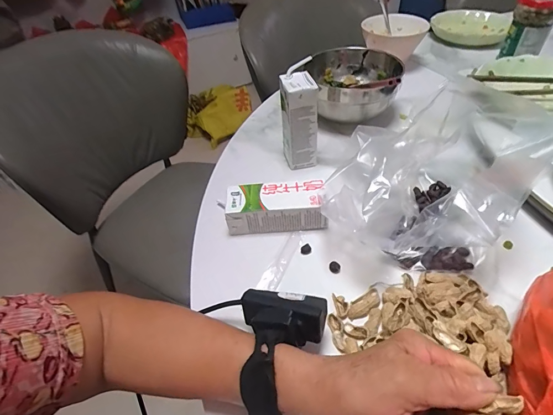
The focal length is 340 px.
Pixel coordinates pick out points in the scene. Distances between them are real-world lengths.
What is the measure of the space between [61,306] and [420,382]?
24.8 centimetres

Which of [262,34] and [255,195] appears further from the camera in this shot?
[262,34]

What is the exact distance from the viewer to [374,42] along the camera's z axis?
0.665 metres

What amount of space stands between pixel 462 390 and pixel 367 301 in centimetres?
13.8

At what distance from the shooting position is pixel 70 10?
1.982 metres

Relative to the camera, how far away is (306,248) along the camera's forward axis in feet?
1.253

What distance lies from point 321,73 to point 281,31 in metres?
0.452

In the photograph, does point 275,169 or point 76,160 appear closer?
point 275,169

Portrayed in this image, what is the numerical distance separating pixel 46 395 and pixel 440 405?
0.796 ft

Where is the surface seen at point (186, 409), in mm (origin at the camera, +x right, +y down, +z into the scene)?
(-123, 277, 462)

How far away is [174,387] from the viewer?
0.838 ft

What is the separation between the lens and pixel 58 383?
0.222 meters

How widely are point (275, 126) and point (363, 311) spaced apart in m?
0.359

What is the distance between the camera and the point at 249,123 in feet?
1.923

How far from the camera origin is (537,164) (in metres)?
0.274

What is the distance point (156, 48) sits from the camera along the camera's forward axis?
95.6cm

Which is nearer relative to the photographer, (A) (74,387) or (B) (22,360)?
(B) (22,360)

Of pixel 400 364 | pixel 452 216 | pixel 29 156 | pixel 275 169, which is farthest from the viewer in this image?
pixel 29 156

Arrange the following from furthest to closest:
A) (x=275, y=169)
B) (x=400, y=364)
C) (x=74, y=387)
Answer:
(x=275, y=169) → (x=74, y=387) → (x=400, y=364)

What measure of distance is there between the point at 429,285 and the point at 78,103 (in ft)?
3.400

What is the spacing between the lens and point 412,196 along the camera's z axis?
0.411 metres

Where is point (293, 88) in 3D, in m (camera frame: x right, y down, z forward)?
(0.021, -0.147, 0.415)

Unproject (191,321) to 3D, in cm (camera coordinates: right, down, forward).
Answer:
(-6.8, 9.2, 27.2)
